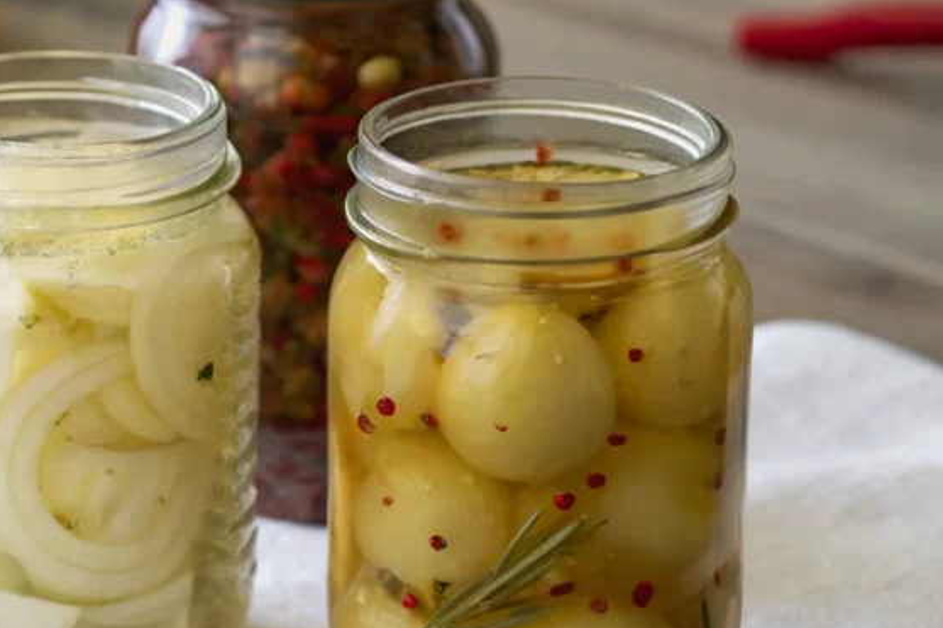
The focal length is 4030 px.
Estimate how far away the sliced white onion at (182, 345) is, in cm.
87.4
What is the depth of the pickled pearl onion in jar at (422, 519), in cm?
84.2
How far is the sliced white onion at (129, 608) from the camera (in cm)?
88.7
